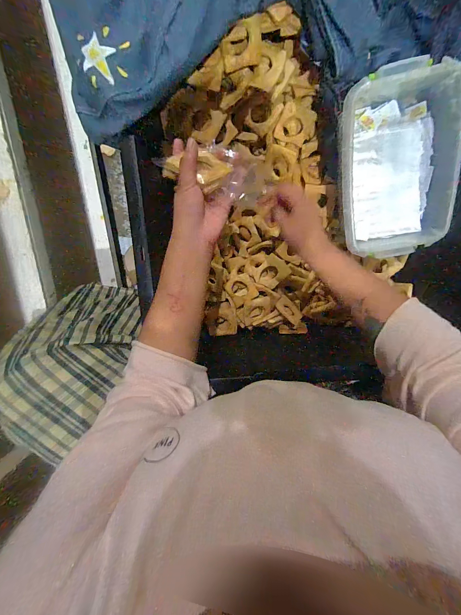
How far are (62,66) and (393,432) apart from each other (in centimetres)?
76.3

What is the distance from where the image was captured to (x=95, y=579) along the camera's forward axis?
13.4 cm

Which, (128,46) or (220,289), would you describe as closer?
(128,46)

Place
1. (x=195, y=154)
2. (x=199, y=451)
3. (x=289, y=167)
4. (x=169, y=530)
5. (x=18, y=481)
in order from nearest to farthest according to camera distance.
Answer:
(x=169, y=530) < (x=199, y=451) < (x=195, y=154) < (x=18, y=481) < (x=289, y=167)

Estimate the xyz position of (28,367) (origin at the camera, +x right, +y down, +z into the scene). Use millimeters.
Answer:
(-234, 69, 307)

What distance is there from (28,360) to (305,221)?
482mm

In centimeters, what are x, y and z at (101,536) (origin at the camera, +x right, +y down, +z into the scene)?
(-7.4, 13.0, 15.1)

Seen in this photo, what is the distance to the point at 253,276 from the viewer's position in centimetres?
54.0

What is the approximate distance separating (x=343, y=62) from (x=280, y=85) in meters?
0.089

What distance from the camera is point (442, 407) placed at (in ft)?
0.771

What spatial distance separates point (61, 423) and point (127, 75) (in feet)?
1.399

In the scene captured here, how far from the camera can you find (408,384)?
0.279 metres

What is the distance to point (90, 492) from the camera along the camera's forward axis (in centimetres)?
17.6

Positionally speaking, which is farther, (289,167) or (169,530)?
(289,167)

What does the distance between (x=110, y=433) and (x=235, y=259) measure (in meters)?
0.396

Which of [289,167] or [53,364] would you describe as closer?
[53,364]

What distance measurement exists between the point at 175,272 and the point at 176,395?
0.463 ft

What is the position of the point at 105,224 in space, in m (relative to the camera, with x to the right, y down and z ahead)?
(-0.301, -0.200, 0.643)

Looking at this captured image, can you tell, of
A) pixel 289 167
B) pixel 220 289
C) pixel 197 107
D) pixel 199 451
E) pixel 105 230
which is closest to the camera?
pixel 199 451

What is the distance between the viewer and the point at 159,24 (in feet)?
1.045

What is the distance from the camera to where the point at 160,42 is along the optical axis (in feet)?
1.080

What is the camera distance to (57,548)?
0.476 ft

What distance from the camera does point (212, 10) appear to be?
1.076ft
